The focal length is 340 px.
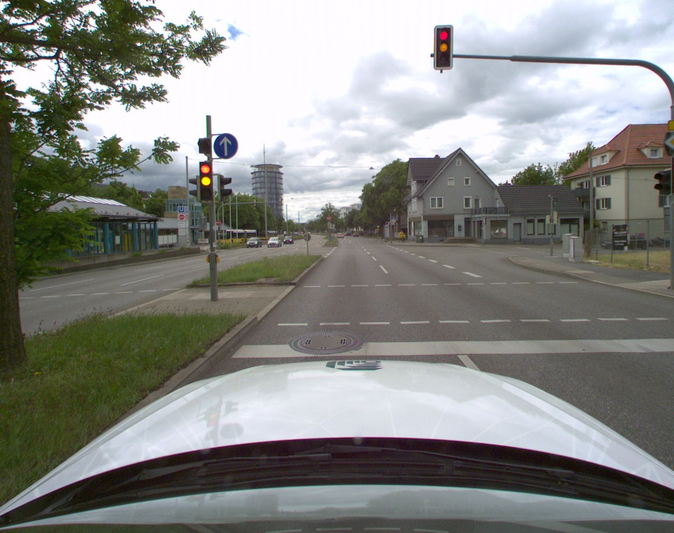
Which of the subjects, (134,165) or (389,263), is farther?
(389,263)

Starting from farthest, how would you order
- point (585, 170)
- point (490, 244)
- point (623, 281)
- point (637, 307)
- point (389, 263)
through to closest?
point (585, 170)
point (490, 244)
point (389, 263)
point (623, 281)
point (637, 307)

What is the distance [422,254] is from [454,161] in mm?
24273

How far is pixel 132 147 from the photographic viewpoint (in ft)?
12.7

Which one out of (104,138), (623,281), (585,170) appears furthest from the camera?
(585,170)

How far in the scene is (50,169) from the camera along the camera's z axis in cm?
363

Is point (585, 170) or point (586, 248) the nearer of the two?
point (586, 248)

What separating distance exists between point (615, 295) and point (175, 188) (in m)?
71.9

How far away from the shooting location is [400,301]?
24.7ft

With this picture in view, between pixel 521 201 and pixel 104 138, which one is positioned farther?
pixel 521 201

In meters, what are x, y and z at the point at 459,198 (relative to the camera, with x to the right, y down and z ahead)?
(16.00, -8.70, 42.42)

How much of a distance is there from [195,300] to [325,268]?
7.21 m

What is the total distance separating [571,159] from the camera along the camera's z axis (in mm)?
51224

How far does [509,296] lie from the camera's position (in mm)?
8040

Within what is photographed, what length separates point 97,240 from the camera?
384 cm

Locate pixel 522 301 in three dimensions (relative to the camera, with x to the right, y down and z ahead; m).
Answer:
(4.12, 0.75, 7.41)

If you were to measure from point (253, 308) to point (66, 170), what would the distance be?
12.9 ft

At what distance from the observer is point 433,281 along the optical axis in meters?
10.5

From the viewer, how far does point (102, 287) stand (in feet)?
38.3

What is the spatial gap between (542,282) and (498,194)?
1404 inches

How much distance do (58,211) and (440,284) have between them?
28.8 feet

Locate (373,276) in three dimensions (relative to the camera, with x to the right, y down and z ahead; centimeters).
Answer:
(133, 33, 1202)

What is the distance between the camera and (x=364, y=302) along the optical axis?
763 cm
